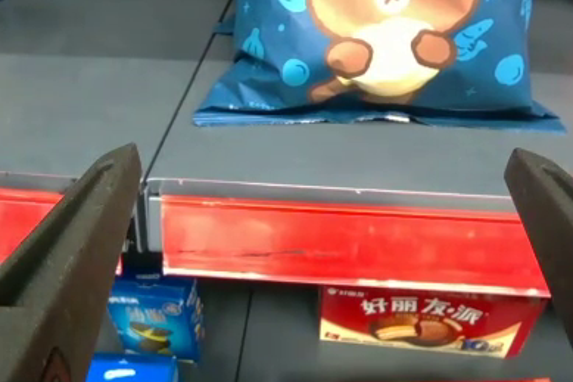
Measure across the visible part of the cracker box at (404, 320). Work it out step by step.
Actual size ≈ 24.3 cm
Opposite edges: (321, 316), (530, 327)
Size in the image = √((530 − 321)² + (327 − 316)²) = 209 px
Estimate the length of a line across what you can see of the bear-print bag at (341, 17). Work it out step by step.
Actual size ≈ 16.0 cm
Opposite edges: (236, 16), (529, 20)
Size in the image = √((529 − 236)² + (20 − 16)²) = 293 px
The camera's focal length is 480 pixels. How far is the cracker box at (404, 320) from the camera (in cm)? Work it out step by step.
Depth = focal length × actual size / size in the image = 480 × 24.3 / 209 = 55.8 cm
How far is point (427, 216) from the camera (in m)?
0.225
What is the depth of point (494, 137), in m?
0.274
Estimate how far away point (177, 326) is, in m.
0.558
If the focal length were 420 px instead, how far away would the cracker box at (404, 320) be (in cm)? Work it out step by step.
Depth = focal length × actual size / size in the image = 420 × 24.3 / 209 = 48.8 cm
